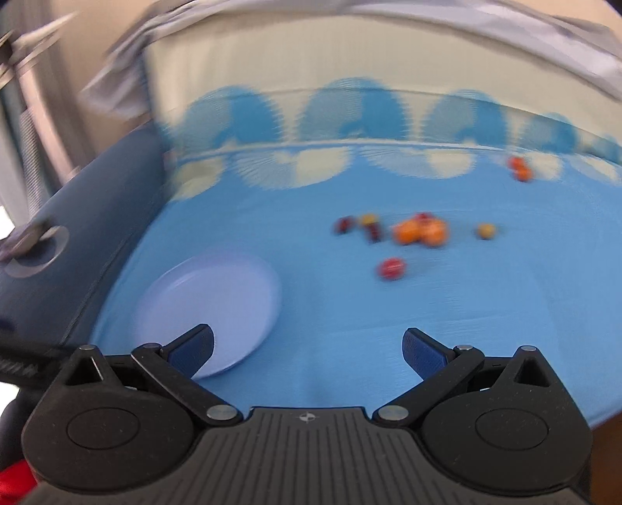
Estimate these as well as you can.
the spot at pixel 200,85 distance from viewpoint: 58 cm
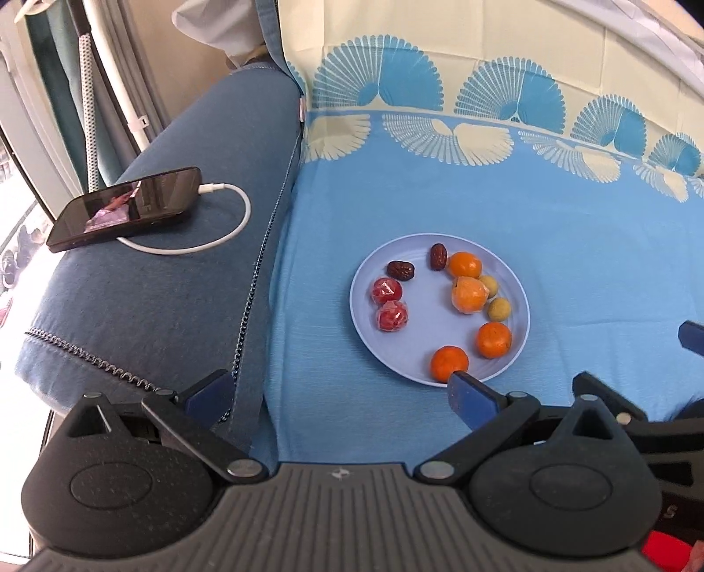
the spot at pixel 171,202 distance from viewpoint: 24 cm
